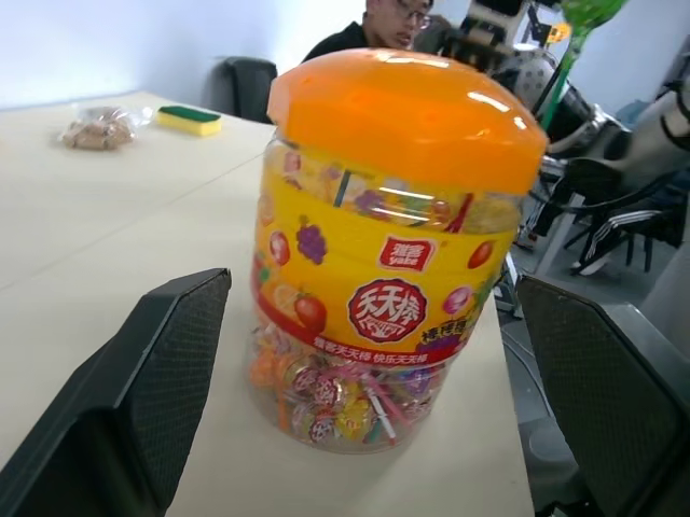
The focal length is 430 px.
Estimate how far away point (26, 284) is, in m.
0.299
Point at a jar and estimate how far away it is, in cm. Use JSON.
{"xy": [401, 166], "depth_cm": 13.7}
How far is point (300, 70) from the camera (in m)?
0.160
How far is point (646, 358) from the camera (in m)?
0.063
